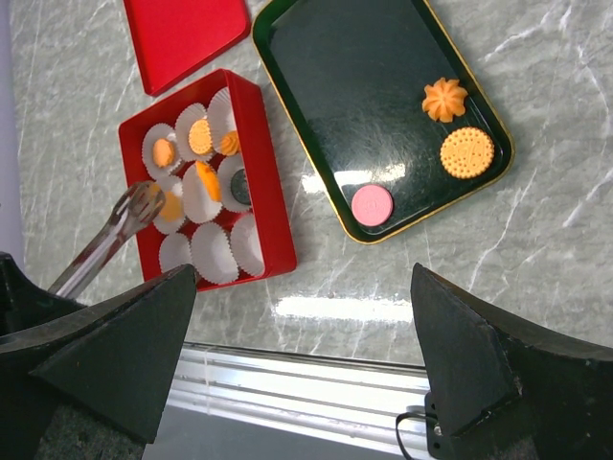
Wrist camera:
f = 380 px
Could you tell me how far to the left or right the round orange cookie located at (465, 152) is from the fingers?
14.9 centimetres right.
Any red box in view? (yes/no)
Yes.
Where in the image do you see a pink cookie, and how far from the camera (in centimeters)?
(372, 205), 40.4 centimetres
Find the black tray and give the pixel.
(364, 85)
